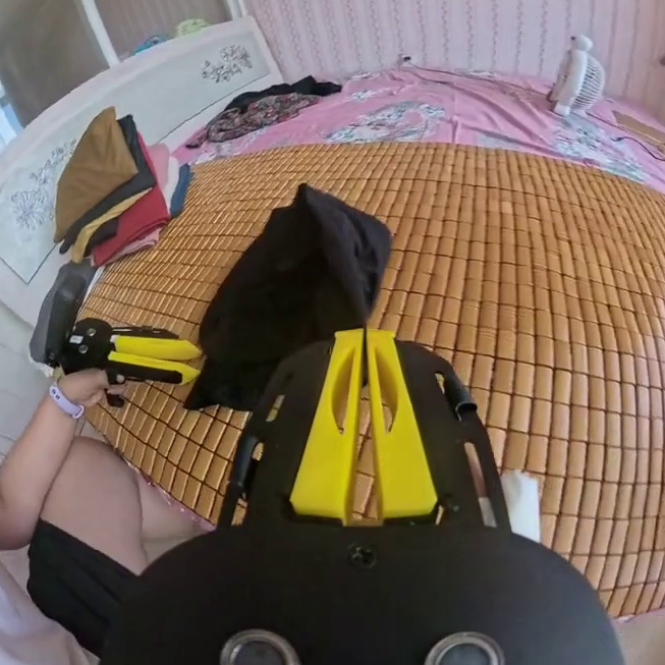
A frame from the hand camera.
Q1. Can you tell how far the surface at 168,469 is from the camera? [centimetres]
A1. It's about 29.9 cm away.

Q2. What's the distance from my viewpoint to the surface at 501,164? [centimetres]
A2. About 43.8 cm from the camera.

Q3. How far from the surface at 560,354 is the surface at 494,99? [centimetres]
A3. It's about 90.8 cm.

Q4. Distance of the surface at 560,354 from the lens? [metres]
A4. Looks like 0.244 m.

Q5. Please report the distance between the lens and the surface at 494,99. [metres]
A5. The camera is 0.636 m from the surface at 494,99.

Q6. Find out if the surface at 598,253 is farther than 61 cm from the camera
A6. no

